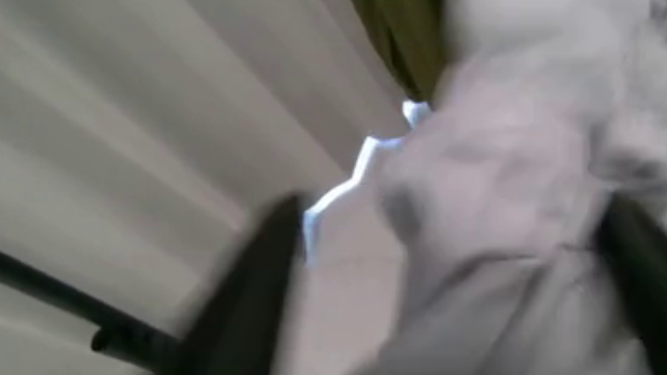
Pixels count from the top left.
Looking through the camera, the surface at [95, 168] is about 115.4 cm away.
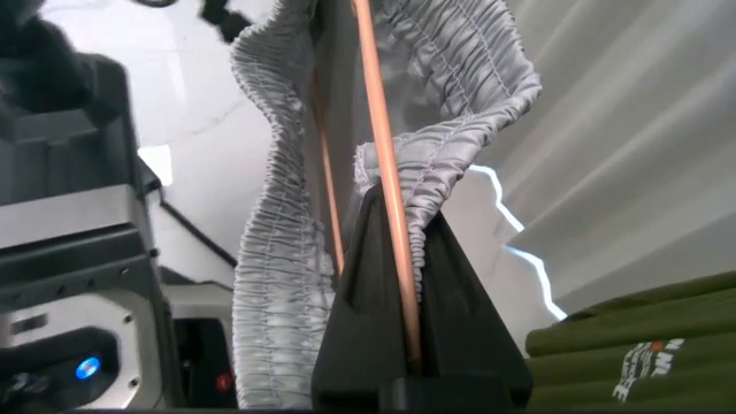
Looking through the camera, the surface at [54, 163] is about 42.5 cm away.
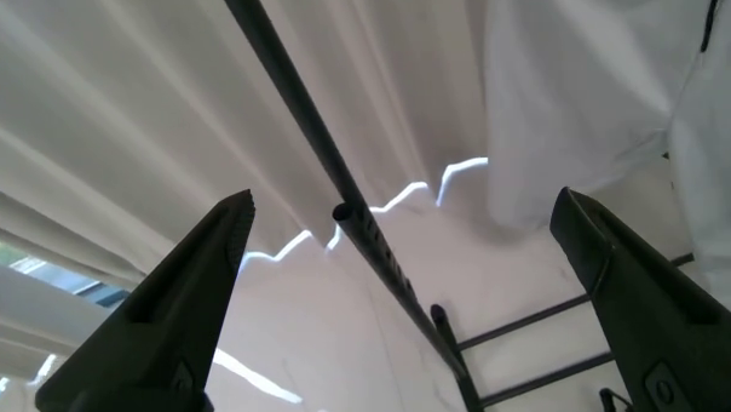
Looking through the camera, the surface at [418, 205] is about 136.0 cm away.
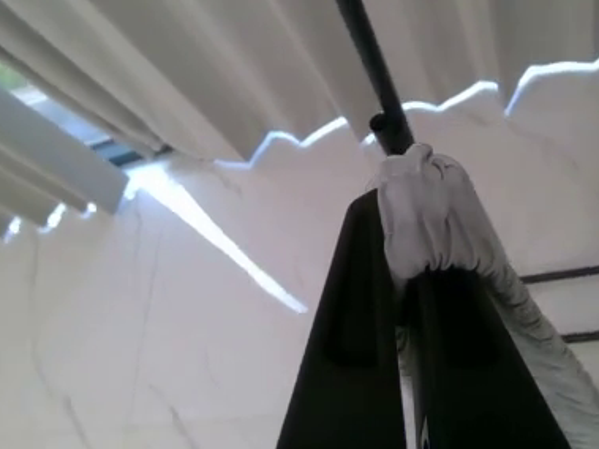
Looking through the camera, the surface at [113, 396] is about 150.3 cm away.
